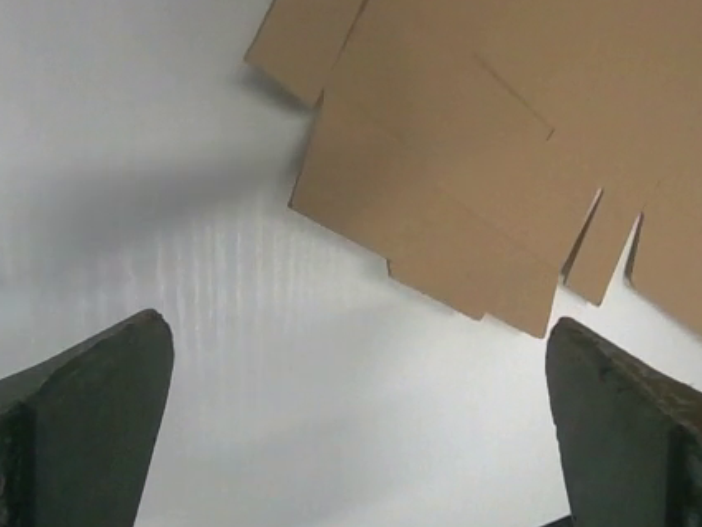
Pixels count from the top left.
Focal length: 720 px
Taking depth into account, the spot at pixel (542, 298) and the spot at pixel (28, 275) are 18 centimetres apart.
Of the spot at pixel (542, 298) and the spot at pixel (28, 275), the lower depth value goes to the spot at pixel (28, 275).
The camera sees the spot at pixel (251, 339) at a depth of 21 centimetres.
